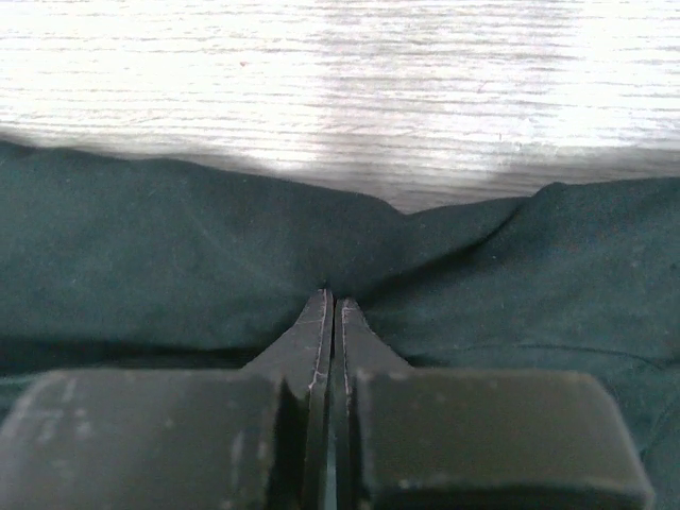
please estimate depth for the point at [585, 51]
A) 258 mm
B) 489 mm
C) 137 mm
Answer: C)
Give the depth of the point at [79, 170] relative to the camera.
A) 164 mm
B) 76 mm
C) 112 mm
Answer: A)
The point at [502, 198] is how far from the point at [347, 270]?
A) 60 mm
B) 102 mm
Answer: A)
Estimate depth: the point at [502, 198].
A) 240 mm
B) 145 mm
C) 88 mm
Answer: B)
Give the depth of the point at [388, 271] relative to the camera.
A) 152 mm
B) 80 mm
Answer: A)
Say which is nearer to the lens: the point at [568, 21] or the point at [192, 231].
A) the point at [568, 21]
B) the point at [192, 231]
Answer: A)
Is the gap between the camera and the point at [347, 270] smaller than 100 mm?
A) Yes
B) No
Answer: B)
How far from the point at [388, 271] is the point at [568, 21]?
A) 102 mm
B) 188 mm
Answer: A)
